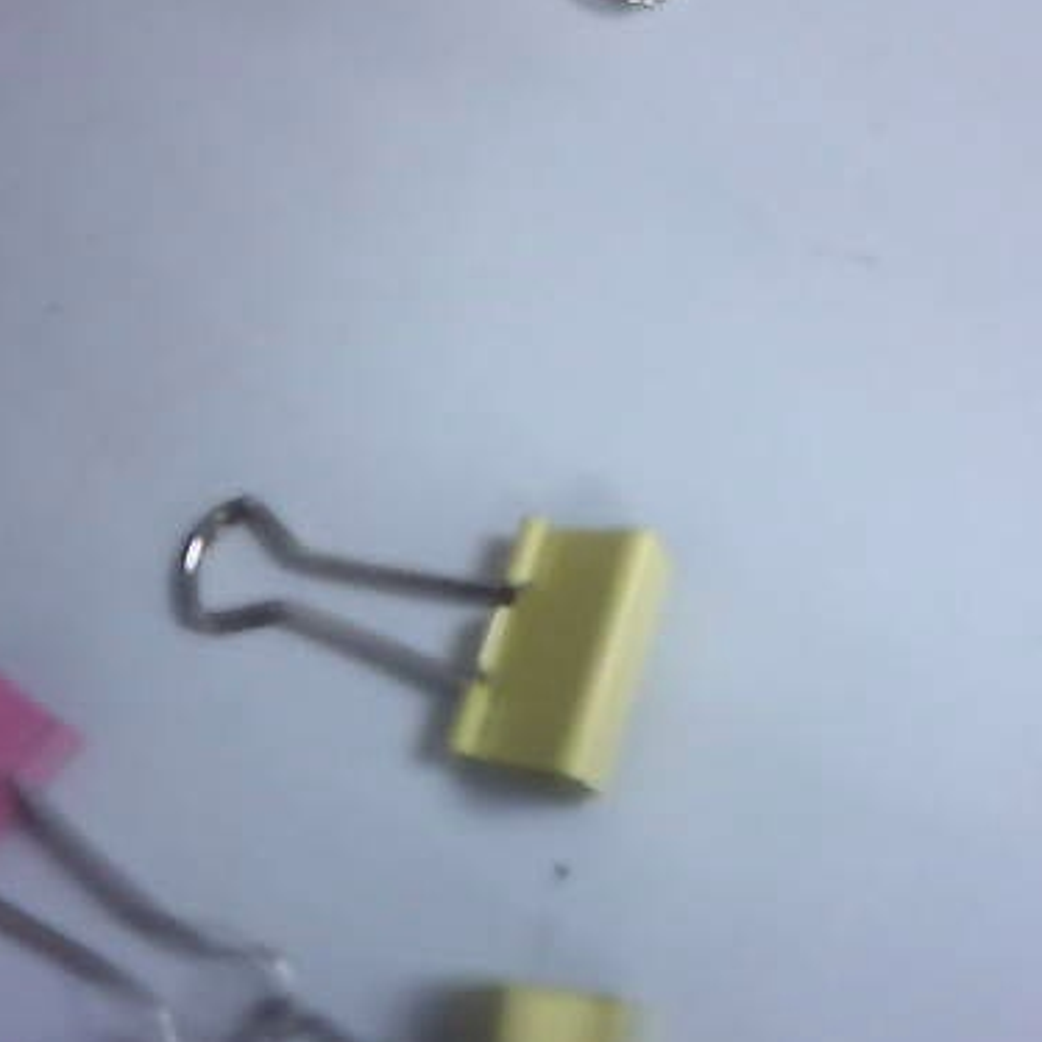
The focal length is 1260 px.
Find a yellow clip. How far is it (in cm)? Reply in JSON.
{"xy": [550, 686], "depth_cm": 12.3}
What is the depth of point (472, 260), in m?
0.143
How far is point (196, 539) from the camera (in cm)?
13.2
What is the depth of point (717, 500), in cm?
13.7
